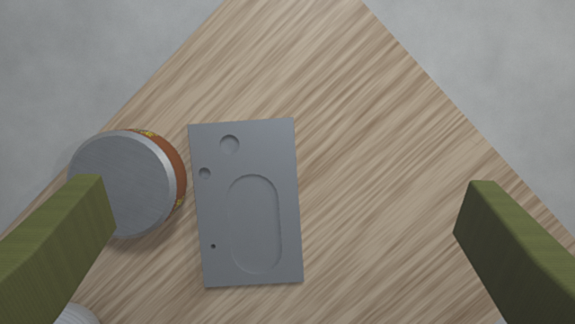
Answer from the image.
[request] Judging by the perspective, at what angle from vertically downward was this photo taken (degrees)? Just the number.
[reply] 7
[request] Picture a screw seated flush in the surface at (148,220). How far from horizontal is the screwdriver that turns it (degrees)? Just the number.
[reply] 88
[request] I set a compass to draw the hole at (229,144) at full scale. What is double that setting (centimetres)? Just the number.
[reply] 1.6
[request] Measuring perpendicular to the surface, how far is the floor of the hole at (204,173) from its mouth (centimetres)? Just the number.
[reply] 0.7
